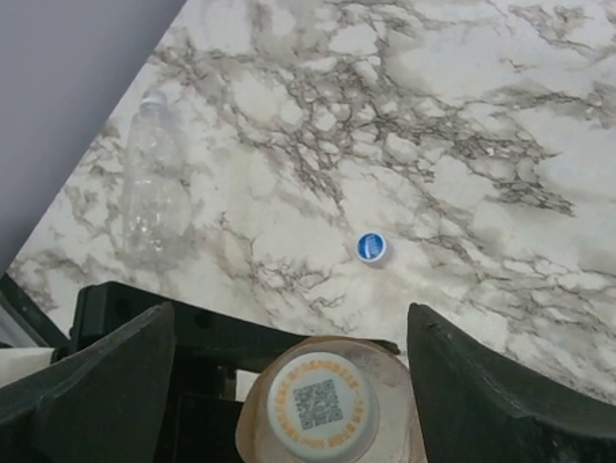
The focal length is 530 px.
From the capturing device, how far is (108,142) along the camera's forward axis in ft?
2.255

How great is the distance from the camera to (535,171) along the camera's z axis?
0.459m

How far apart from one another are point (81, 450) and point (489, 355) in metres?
0.076

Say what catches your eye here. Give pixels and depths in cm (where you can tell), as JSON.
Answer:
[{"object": "small blue cap", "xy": [372, 248], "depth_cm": 47.9}, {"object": "empty clear bottle", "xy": [157, 194]}]

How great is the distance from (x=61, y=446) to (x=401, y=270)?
41.5cm

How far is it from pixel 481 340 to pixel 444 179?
150mm

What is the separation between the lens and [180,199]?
1.993 ft

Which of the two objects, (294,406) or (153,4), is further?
(153,4)

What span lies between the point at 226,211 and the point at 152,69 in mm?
253

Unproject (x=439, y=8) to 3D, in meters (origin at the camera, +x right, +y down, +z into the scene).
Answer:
(0.135, -0.229, 0.551)

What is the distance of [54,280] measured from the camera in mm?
649

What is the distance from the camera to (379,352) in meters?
0.191

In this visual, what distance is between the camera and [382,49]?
563mm

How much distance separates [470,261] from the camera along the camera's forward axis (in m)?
0.455

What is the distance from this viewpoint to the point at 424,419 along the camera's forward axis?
123 mm

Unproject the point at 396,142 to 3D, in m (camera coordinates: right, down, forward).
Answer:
(0.086, -0.086, 0.521)

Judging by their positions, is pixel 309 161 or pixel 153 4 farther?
pixel 153 4

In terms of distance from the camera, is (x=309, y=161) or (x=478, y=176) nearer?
(x=478, y=176)
